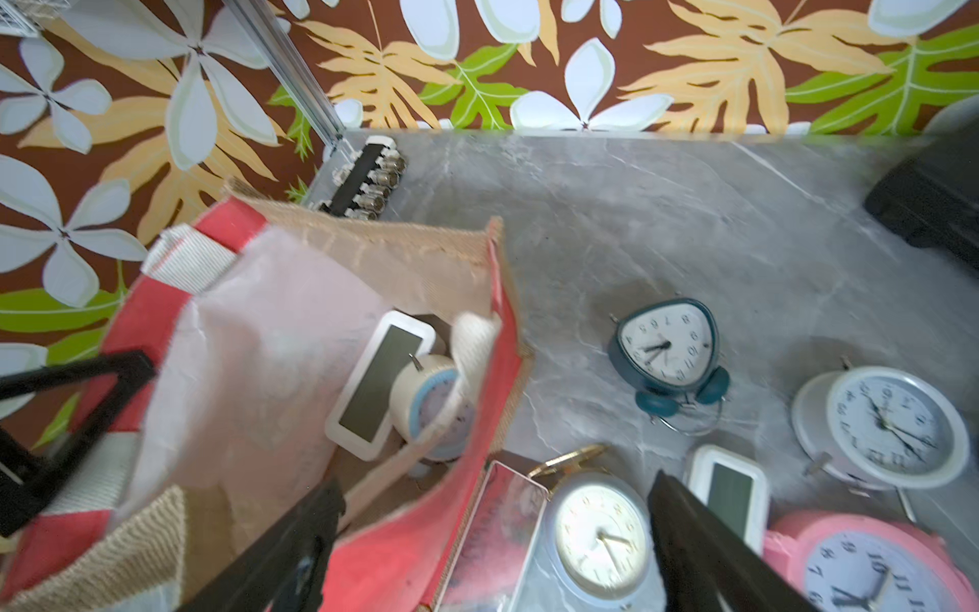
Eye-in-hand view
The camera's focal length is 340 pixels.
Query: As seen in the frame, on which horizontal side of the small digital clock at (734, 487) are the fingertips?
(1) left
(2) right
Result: 1
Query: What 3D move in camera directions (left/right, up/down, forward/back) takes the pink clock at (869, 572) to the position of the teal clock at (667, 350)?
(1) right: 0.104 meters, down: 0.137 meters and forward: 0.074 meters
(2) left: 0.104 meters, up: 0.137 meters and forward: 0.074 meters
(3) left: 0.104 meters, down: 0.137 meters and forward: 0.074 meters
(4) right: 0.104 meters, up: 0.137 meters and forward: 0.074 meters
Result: 2
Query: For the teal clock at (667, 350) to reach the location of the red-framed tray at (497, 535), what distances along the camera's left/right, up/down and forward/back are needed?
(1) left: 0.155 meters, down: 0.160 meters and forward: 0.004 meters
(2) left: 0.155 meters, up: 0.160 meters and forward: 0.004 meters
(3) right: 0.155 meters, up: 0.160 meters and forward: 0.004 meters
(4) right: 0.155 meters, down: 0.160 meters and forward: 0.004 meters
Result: 1
